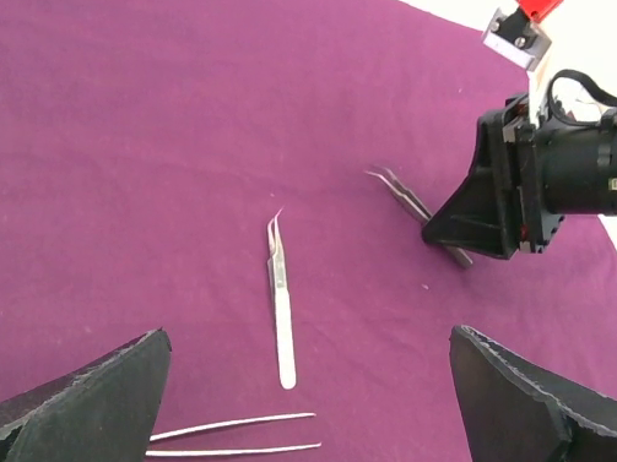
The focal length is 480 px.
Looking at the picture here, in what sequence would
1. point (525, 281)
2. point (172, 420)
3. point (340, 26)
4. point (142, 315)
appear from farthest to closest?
point (340, 26) > point (525, 281) > point (142, 315) > point (172, 420)

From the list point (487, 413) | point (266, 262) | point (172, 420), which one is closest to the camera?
point (487, 413)

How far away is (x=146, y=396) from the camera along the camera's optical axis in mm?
129

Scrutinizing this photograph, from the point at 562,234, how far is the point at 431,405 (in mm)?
279

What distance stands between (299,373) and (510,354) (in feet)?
0.596

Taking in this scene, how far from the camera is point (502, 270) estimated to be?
40.9cm

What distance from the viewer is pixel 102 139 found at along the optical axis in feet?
0.998

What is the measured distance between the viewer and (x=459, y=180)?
44.9 centimetres

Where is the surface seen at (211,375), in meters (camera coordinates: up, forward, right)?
(-0.078, 0.256, -0.052)

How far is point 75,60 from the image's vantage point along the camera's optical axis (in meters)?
0.327

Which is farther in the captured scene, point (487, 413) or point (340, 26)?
point (340, 26)

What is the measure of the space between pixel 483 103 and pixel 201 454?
1.586 ft

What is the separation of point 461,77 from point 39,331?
50.1 centimetres

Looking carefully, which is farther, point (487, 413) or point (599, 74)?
point (599, 74)

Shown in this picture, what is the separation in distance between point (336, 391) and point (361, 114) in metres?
0.254

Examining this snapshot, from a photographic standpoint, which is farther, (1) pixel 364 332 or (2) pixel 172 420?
(1) pixel 364 332

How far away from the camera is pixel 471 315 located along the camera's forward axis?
364 mm

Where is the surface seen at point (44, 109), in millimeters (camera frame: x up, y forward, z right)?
(72, 298, -157)

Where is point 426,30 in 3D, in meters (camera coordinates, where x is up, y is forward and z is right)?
(0.241, 0.578, 0.142)

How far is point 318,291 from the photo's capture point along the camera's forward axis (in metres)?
0.315

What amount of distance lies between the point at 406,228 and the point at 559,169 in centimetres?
12.9

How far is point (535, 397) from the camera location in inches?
3.38

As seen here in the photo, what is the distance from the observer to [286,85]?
41.0 centimetres
